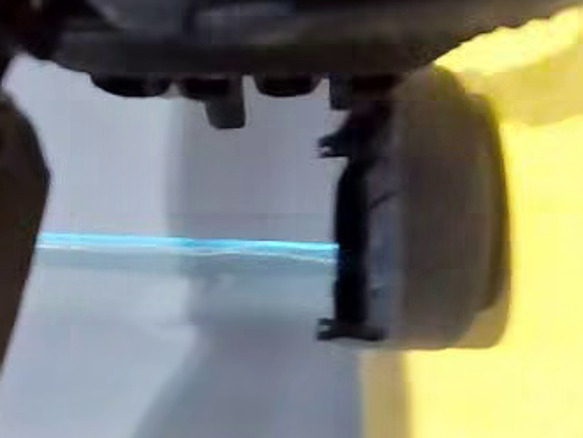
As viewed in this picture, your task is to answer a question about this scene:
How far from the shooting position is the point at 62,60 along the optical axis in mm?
63

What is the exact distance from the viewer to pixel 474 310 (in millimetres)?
191

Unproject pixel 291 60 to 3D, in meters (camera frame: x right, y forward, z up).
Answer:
(0.000, 0.064, 0.019)

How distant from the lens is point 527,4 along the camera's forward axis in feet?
0.19

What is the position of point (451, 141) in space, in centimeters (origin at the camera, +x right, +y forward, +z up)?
(5.4, 19.5, 2.7)

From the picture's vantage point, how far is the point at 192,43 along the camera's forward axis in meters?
0.06

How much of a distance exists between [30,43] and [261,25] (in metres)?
0.03

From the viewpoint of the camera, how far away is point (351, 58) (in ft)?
0.22

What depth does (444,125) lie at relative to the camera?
0.20m

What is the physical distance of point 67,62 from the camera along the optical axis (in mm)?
63

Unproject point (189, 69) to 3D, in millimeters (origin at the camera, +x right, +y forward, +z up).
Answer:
(-13, 67, 19)

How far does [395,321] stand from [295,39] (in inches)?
5.93

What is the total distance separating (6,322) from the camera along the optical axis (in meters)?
0.07

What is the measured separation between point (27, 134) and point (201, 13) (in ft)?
0.09

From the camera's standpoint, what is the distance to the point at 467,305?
7.45 inches

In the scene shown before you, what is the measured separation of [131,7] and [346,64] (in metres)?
0.03
